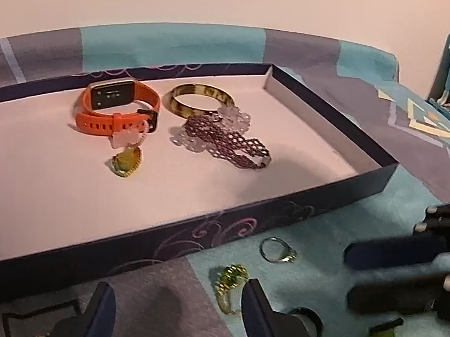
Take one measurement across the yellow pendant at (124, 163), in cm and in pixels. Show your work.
Actual size ~ 2.3 cm
Opposite edges: (113, 171), (140, 152)
Size in pixels = sqrt((140 - 113)**2 + (171 - 152)**2) = 33 px
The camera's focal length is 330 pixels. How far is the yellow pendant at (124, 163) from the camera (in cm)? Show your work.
Depth = focal length * actual size / size in pixels = 330 * 2.3 / 33 = 23.0 cm
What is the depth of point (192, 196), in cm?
21.2
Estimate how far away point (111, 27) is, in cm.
34.3
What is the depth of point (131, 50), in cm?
36.0
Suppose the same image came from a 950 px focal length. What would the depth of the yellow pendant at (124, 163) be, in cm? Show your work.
Depth = focal length * actual size / size in pixels = 950 * 2.3 / 33 = 66.2 cm
